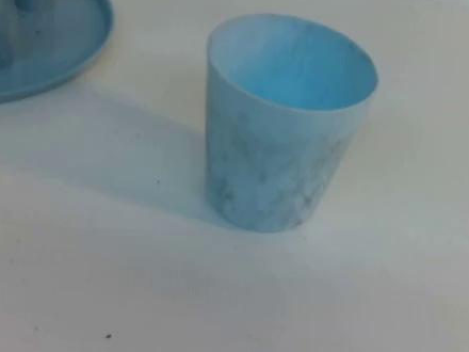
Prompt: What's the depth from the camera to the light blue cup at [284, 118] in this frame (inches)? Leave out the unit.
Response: 10.2

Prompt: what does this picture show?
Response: An upright light blue cup on a white surface, with part of a round blue dish at the top left.

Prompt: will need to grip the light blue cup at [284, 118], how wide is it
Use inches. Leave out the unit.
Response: 2.7

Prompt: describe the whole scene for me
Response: A light blue cup with darker, marbled smudges on its side stands upright on a white surface. Part of a blue round plate or tray with a raised rim is visible in the top left corner. The surface has a few small dark specks and a soft shadow stretching to the left of the cup.

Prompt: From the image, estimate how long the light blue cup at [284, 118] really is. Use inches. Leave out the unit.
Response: 4.1

